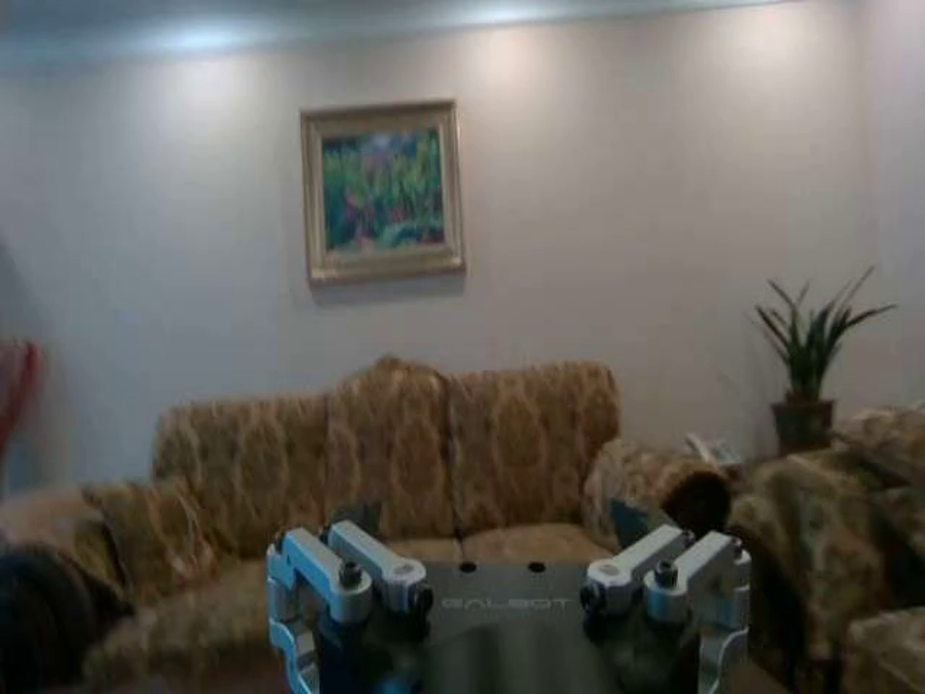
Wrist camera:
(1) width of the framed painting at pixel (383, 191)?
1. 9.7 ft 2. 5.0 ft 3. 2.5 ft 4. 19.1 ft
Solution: 3. 2.5 ft
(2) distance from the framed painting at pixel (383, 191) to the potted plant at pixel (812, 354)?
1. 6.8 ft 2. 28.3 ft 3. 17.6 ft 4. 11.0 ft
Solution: 1. 6.8 ft
